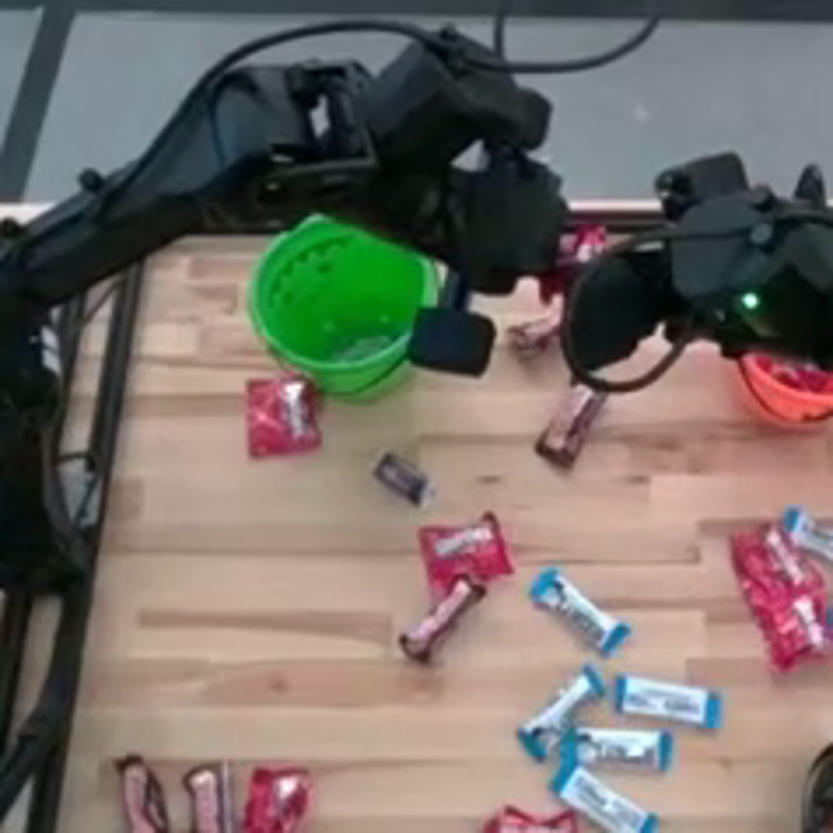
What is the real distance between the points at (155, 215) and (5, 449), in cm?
28.6
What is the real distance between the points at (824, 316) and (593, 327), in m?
0.126
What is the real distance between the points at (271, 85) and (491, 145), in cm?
16.9
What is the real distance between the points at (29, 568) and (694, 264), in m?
0.632
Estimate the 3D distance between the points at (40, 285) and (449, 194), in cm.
24.0
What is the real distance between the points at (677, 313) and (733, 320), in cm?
3.9
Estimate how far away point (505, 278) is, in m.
0.720
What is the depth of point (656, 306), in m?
0.664
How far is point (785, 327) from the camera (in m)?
0.583
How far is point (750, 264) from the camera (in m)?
0.548
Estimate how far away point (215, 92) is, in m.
0.593
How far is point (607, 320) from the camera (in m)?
0.623
